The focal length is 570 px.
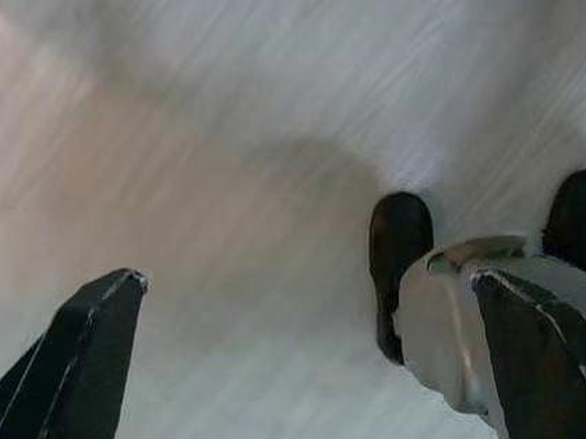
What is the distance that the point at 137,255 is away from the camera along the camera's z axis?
60.3 centimetres

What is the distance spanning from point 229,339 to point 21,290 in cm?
23.0

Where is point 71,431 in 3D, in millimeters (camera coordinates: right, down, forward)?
(-29, 28, 74)

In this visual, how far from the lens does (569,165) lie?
610 mm

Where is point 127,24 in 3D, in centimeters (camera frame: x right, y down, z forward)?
(-17.3, -20.5, 58.2)

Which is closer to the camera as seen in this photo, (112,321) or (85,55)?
(112,321)

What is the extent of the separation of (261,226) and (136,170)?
5.72 inches

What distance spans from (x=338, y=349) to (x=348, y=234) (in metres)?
0.129

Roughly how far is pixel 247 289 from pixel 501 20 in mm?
391

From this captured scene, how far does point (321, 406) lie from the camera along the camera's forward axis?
644 millimetres

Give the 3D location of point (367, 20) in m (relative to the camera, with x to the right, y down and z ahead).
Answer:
(0.077, -0.207, 0.588)

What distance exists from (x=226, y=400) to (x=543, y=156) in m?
0.435

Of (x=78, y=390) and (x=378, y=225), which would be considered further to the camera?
(x=378, y=225)

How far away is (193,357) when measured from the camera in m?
0.640

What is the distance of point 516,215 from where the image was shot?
61.3 centimetres

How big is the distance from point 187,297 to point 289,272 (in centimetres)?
11.6

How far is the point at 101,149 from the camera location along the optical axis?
58.8 centimetres

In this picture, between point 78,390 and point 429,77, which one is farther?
point 429,77

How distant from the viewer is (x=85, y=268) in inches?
23.55

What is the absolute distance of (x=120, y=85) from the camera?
58.5 centimetres

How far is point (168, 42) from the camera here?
0.586 metres
